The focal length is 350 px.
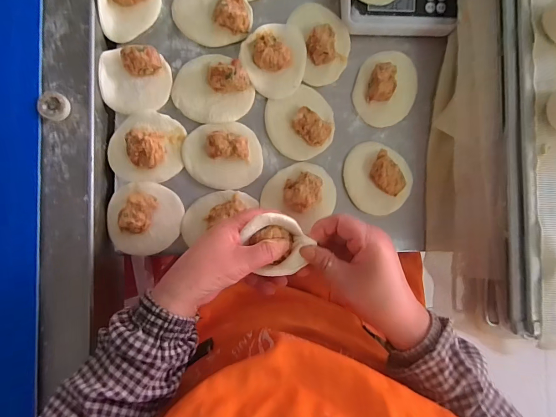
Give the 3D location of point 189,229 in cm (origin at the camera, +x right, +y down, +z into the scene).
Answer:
(-10.8, 2.6, 42.6)

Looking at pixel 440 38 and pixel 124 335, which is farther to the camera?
pixel 440 38

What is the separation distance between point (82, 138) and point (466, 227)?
18.44 inches

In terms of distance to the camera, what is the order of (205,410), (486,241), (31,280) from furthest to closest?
(486,241)
(31,280)
(205,410)

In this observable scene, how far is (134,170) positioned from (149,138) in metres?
0.055

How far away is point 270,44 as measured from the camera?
1.397 ft

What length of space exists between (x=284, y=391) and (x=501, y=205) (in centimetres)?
31.1

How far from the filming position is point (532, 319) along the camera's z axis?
362 mm

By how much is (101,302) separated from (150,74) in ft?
0.918

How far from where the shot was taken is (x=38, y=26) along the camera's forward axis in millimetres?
390

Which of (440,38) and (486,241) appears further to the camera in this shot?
(440,38)

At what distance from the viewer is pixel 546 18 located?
1.200 ft

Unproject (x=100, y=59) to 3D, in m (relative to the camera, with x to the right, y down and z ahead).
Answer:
(-0.211, -0.177, 0.412)

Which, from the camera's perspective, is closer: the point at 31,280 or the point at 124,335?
the point at 124,335

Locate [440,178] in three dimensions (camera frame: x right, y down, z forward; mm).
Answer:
(213, -40, 457)

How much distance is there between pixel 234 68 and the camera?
1.372 feet

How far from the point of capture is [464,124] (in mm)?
428

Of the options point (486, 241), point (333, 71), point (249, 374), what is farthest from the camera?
point (333, 71)

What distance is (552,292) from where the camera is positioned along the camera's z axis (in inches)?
14.11

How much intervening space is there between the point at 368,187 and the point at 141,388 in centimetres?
33.4

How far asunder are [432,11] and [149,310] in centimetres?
48.9

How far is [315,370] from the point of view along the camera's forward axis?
28.9cm

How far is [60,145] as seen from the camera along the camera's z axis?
39.3cm
